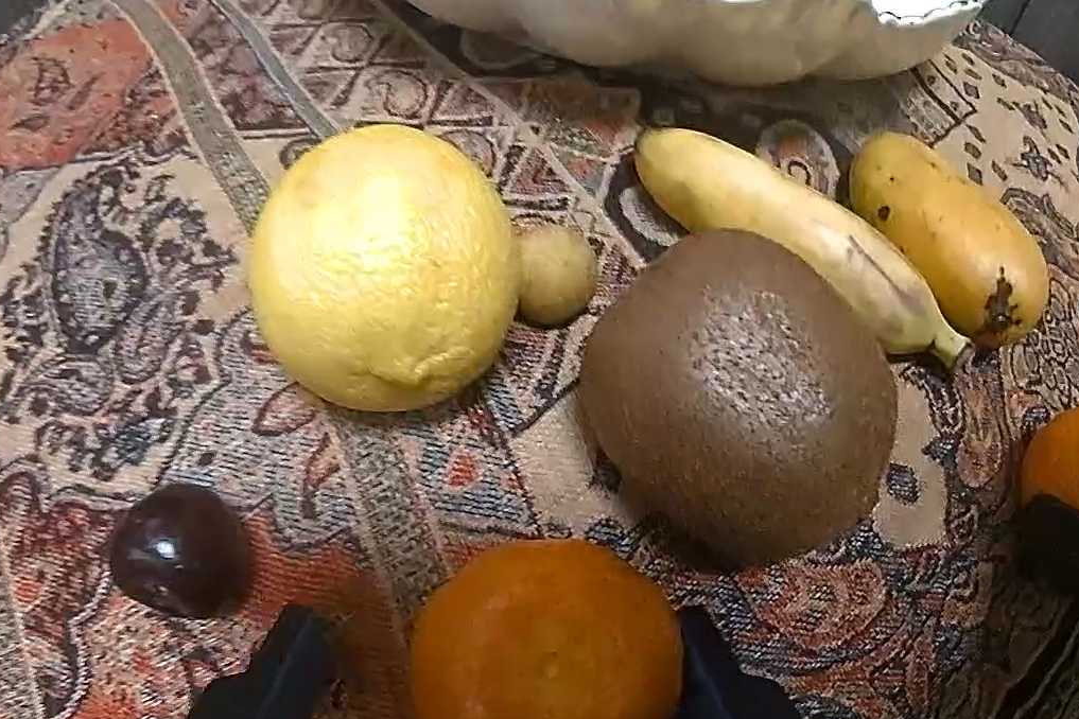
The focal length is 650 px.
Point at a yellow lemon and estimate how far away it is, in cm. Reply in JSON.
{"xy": [384, 252], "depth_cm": 10.4}
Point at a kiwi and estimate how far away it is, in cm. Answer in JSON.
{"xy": [738, 396], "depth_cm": 9.9}
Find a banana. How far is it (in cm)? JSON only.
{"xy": [702, 180], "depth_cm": 15.0}
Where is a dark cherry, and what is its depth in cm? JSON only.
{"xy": [178, 549], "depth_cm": 11.0}
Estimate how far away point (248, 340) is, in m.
0.151
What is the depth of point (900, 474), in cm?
13.6
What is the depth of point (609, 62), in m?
0.169
